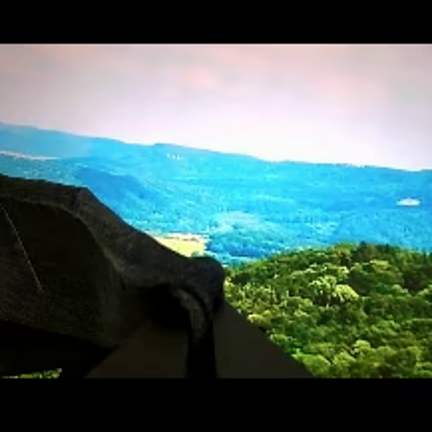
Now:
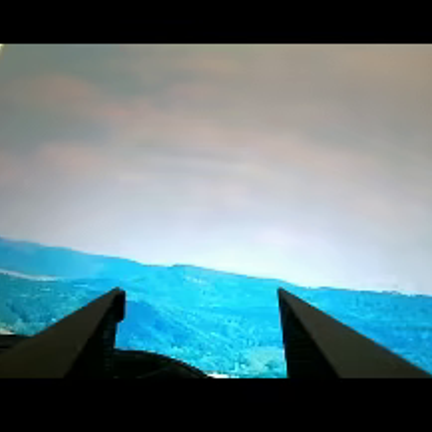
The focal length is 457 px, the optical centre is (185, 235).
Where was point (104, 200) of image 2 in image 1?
[92, 86]
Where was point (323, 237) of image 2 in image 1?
[288, 116]
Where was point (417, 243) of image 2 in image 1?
[372, 120]
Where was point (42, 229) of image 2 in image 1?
[38, 114]
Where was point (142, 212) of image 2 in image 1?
[126, 96]
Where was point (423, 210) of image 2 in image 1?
[381, 88]
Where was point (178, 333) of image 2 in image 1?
[158, 201]
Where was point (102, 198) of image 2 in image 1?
[90, 84]
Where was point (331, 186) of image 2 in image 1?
[299, 67]
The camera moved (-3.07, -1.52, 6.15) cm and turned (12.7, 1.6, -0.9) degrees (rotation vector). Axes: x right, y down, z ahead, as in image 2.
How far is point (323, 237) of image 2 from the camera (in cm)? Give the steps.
Match in image 1: (288, 116)
Lens distortion: small
With the camera's turn undone = (288, 116) rotated by (-12.7, -1.6, 0.9) degrees = (273, 222)
Shift in x = 273 − 323 = -50 px
Pixels from centre = 273 − 185 = 88 px
Depth = (focal length × move right − pixels from centre × move ahead) / shift = (457 × (-3.07) − 88 × 6.15) / (-50) = (-1402.99 − 541.2) / (-50) = -1944.19 / (-50) = 38.9 cm
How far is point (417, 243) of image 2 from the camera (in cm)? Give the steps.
Match in image 1: (372, 120)
Lens distortion: small
With the camera's turn undone = (372, 120) rotated by (-12.7, -1.6, 0.9) degrees = (353, 227)
Shift in x = 353 − 417 = -64 px
Pixels from centre = 353 − 185 = 168 px
Depth = (focal length × move right − pixels from centre × move ahead) / shift = (457 × (-3.07) − 168 × 6.15) / (-64) = (-1402.99 − 1033.2) / (-64) = -2436.19 / (-64) = 38.1 cm
